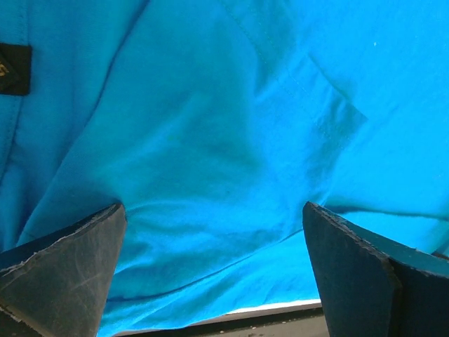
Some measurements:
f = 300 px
If the black size label at [2, 63] must end up exactly halfway across the photo, which way does it travel, right or left? Answer in JSON.
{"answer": "right"}

If this photo were printed as a transparency, would the black size label at [2, 63] appear on the right or left when viewed face-down? Answer in JSON.
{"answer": "right"}

